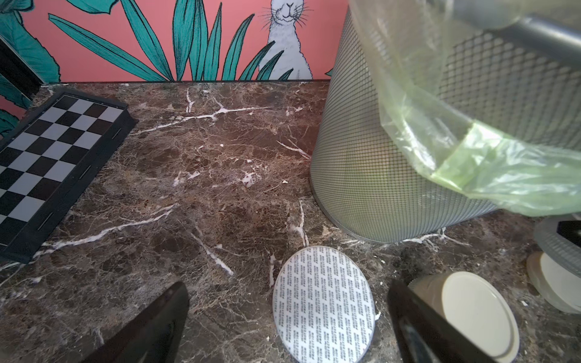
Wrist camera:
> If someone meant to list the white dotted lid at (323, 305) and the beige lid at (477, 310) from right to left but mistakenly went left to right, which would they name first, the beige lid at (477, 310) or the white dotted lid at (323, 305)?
the white dotted lid
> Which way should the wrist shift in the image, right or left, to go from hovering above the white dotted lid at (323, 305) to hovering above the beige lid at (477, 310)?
right
